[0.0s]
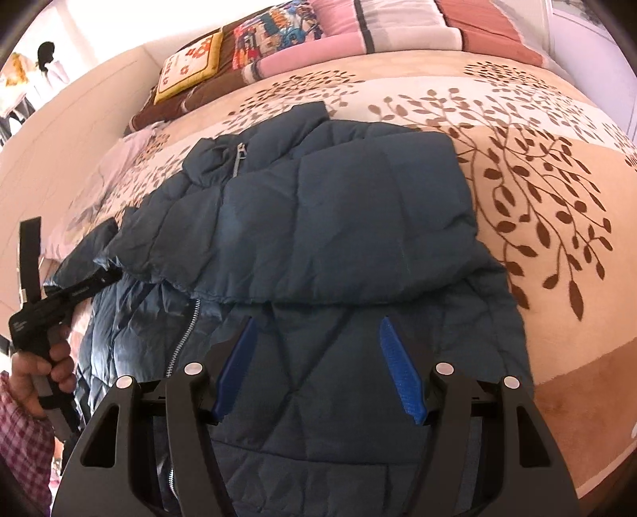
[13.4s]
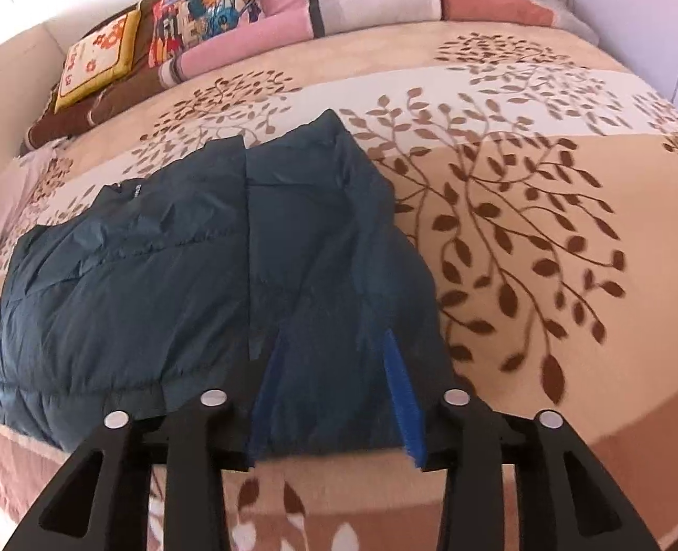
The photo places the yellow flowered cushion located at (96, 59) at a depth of 0.696m.
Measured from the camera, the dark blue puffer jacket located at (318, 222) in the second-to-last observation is 0.195m away.
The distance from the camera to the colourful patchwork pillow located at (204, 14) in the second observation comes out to 0.646m.
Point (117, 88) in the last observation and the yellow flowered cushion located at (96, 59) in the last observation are 0.243m apart.
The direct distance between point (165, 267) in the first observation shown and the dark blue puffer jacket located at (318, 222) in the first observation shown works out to 0.163m.
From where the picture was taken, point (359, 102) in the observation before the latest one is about 0.370m away.
